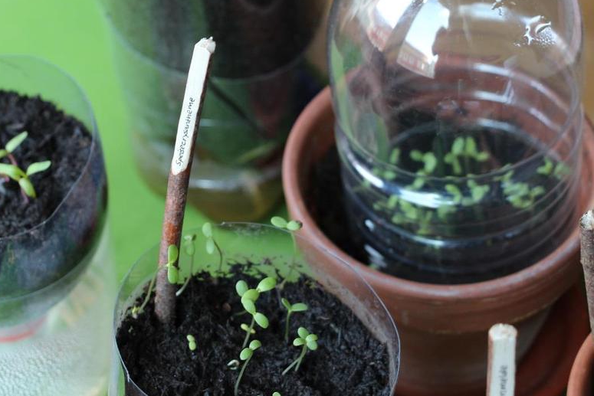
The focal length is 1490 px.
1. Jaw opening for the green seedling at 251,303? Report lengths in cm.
1.1
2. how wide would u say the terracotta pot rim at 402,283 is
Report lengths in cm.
9.9
